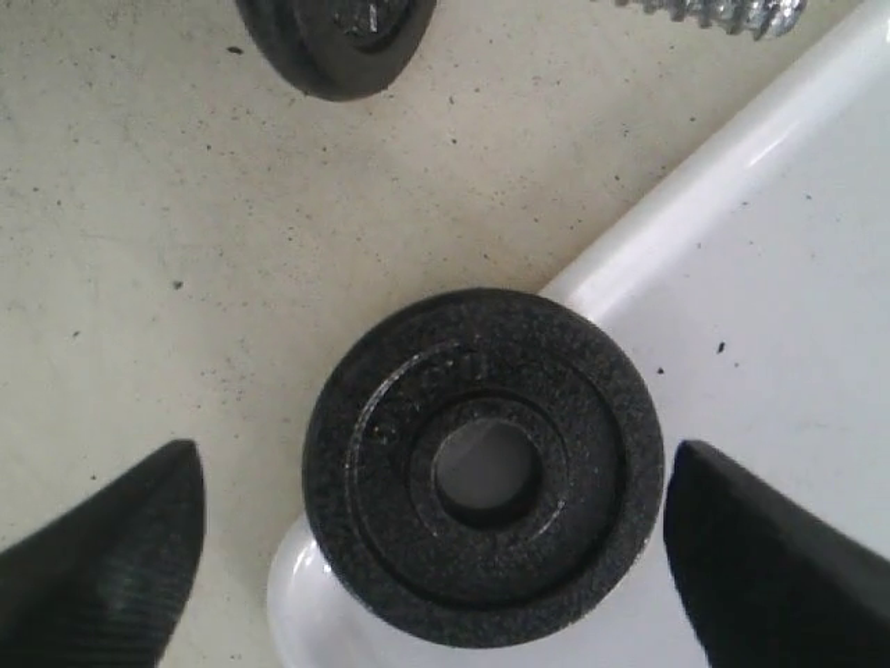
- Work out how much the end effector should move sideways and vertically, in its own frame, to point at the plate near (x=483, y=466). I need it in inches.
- right 0.5 inches, down 1.3 inches
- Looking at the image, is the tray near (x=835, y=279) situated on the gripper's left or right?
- right
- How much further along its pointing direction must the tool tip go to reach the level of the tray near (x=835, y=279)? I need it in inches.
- roughly 2.9 inches
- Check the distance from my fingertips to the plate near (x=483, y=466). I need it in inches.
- roughly 2.6 inches
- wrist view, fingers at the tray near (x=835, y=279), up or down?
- up
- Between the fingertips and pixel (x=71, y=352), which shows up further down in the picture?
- the fingertips
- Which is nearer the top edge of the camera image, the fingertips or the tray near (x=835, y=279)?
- the tray near (x=835, y=279)
